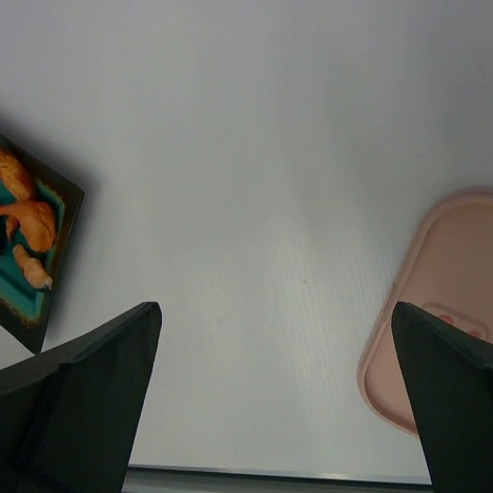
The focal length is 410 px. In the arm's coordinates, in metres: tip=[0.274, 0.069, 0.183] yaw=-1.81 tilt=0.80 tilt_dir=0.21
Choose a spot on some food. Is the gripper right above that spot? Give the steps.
Food: pixel (36, 218)
Spot straight below the gripper: (374, 247)
Gap right in the picture ≈ -0.316 m
Gap up in the picture ≈ 0.019 m
Picture right, in the arm's axes = (cos(yaw), sin(yaw)) = (cos(-1.81), sin(-1.81)) = (-0.237, -0.972)
Picture up, in the arm's axes = (-sin(yaw), cos(yaw)) = (0.972, -0.237)
Move = gap right × picture right + gap up × picture up = -0.316 × (-0.237, -0.972) + 0.019 × (0.972, -0.237) = (0.093, 0.303) m
Goal = tip + move = (0.274, 0.069) + (0.093, 0.303) = (0.367, 0.372) m
Length of the move = √(0.093² + 0.303²) = 0.317 m
Lined up (within 0.02 m)? 0.317 ≥ 0.02, so no
